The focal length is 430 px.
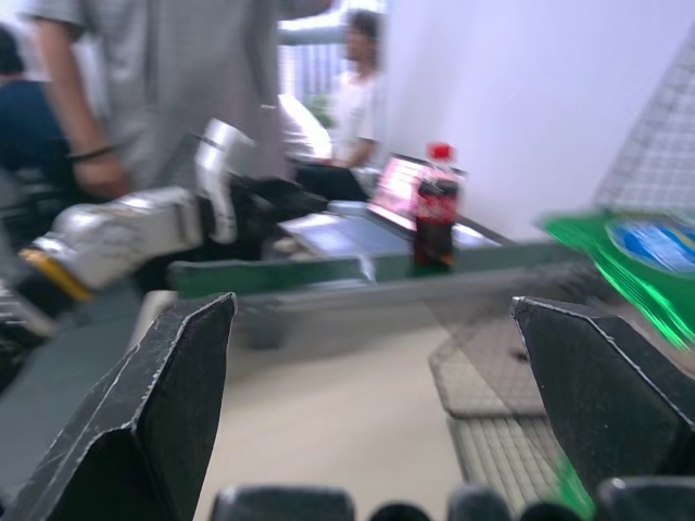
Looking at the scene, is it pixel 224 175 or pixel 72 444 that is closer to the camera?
pixel 72 444

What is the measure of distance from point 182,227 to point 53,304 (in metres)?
0.13

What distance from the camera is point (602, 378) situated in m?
0.07

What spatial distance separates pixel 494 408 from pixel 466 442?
56mm

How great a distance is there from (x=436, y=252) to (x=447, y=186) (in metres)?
0.09

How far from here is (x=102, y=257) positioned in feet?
1.25

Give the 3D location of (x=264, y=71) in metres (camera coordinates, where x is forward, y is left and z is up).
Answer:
(0.905, 0.166, 0.403)

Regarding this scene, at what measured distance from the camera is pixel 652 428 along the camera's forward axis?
6.2 centimetres

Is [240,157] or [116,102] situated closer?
[240,157]

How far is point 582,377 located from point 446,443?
1.121ft

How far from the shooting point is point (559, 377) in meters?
0.09

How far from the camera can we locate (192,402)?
0.07 m

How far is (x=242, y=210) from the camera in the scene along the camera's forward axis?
45.6 cm

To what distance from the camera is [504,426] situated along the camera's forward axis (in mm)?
405

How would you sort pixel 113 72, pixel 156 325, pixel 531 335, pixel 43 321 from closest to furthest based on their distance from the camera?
pixel 156 325
pixel 531 335
pixel 43 321
pixel 113 72

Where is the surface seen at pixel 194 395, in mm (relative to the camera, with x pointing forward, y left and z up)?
(74, 26, -23)

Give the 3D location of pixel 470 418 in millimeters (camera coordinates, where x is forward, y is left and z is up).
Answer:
(411, -123, -151)

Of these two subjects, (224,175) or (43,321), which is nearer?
(43,321)

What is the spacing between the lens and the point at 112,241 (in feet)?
1.25

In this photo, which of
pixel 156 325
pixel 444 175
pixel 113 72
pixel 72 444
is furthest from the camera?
pixel 113 72

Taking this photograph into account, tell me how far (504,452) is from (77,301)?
40.2 cm

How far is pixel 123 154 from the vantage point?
887mm

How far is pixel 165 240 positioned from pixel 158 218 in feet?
0.08
